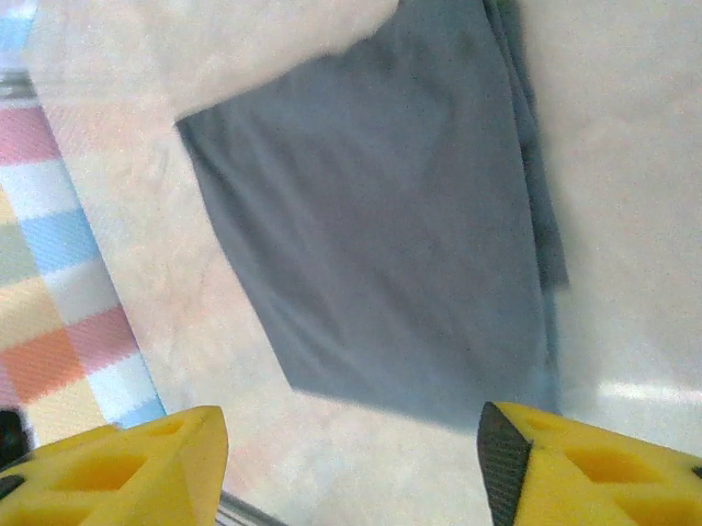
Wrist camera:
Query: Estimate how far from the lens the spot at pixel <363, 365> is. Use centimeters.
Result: Approximately 28.5 cm.
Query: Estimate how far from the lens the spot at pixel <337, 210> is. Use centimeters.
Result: Approximately 25.4 cm.
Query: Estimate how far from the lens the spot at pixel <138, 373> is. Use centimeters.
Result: Approximately 74.0 cm.
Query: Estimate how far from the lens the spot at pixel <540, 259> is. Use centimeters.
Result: Approximately 21.5 cm.
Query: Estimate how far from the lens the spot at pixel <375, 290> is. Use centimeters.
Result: Approximately 25.4 cm.
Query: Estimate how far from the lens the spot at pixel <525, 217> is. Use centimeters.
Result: Approximately 19.5 cm.
